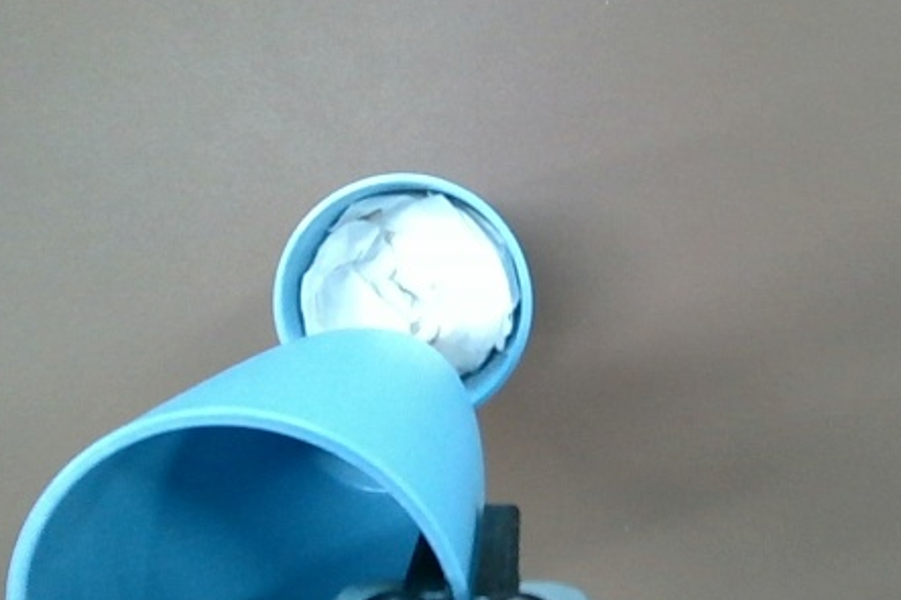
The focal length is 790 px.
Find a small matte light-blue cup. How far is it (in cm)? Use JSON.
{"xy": [283, 487], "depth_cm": 20.7}
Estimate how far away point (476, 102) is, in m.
0.34
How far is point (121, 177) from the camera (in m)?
0.34
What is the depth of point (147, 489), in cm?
16.1
